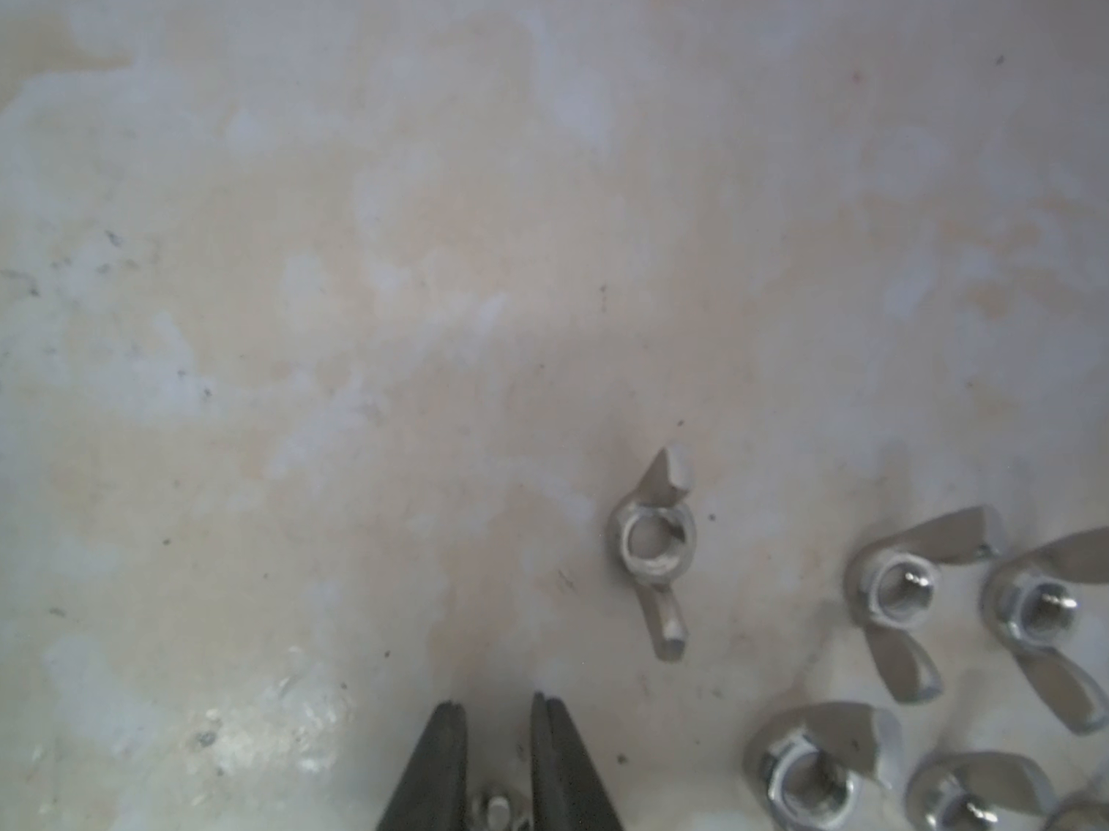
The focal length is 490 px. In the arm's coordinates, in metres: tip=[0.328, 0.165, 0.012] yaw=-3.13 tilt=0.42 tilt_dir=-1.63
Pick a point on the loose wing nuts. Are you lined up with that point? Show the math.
Loose wing nuts: at (910, 585)
Going straight down, the gripper lands at: (527, 703)
Error right in the picture ≈ 0.072 m
Error up in the picture ≈ 0.021 m
Picture right, in the arm's axes = (cos(yaw), sin(yaw)) = (cos(-3.13), sin(-3.13)) = (-1.000, -0.012)
Picture up, in the arm's axes = (-sin(yaw), cos(yaw)) = (0.012, -1.000)
Move = error right · picture right + error up · picture up = 0.072 · (-1.000, -0.012) + 0.021 · (0.012, -1.000) = (-0.072, -0.022) m
Goal = tip + move = (0.328, 0.165) + (-0.072, -0.022) = (0.256, 0.143) m
Length of the move = √((-0.072)² + (-0.022)²) = 0.075 m
Lined up (within 0.02 m)? 0.075 ≥ 0.02, so no
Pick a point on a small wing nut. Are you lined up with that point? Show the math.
Small wing nut: at (498, 813)
Going straight down, the gripper lands at: (527, 703)
Error right in the picture ≈ -0.005 m
Error up in the picture ≈ -0.018 m
Picture right, in the arm's axes = (cos(yaw), sin(yaw)) = (cos(-3.13), sin(-3.13)) = (-1.000, -0.012)
Picture up, in the arm's axes = (-sin(yaw), cos(yaw)) = (0.012, -1.000)
Move = error right · picture right + error up · picture up = -0.005 · (-1.000, -0.012) + (-0.018) · (0.012, -1.000) = (0.005, 0.018) m
Goal = tip + move = (0.328, 0.165) + (0.005, 0.018) = (0.333, 0.183) m
Length of the move = √(0.005² + 0.018²) = 0.019 m
Lined up (within 0.02 m)? 0.019 < 0.02, so yes
